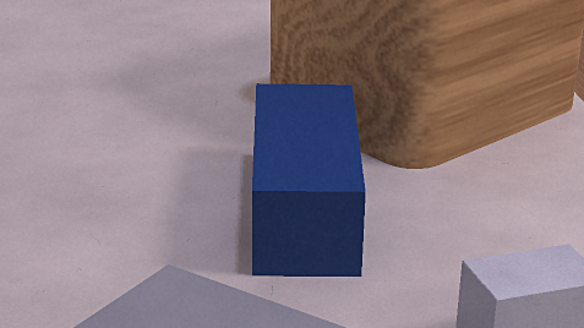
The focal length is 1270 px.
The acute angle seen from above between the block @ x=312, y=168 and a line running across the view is 90 deg.
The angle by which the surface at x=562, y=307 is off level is 90 deg.
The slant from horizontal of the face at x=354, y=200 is 90 deg.
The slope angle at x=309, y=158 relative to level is 0 deg.
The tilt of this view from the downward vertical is 65 deg.
